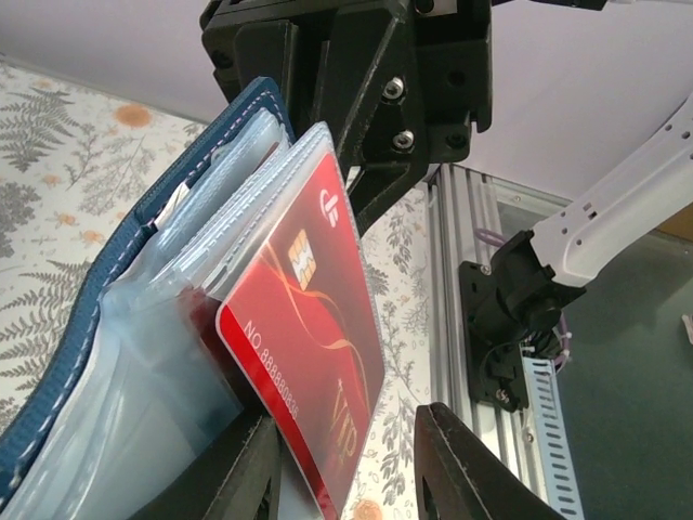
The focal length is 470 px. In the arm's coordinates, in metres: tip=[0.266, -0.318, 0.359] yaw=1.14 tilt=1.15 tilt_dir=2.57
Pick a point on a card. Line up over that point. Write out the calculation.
Card: pixel (299, 333)
Going straight down, the gripper lands at: (329, 453)
Error right in the image ≈ -0.013 m
Error up in the image ≈ 0.016 m
Image right, in the arm's axes = (cos(yaw), sin(yaw)) = (cos(1.14), sin(1.14)) = (0.418, 0.909)
Image up, in the arm's axes = (-sin(yaw), cos(yaw)) = (-0.909, 0.418)
Move = error right × image right + error up × image up = -0.013 × (0.418, 0.909) + 0.016 × (-0.909, 0.418) = (-0.020, -0.005) m
Goal = tip + move = (0.266, -0.318) + (-0.020, -0.005) = (0.246, -0.323) m
Distance to move = √((-0.020)² + (-0.005)²) = 0.021 m
Lined up to begin with (within 0.02 m)? 0.021 ≥ 0.02, so no
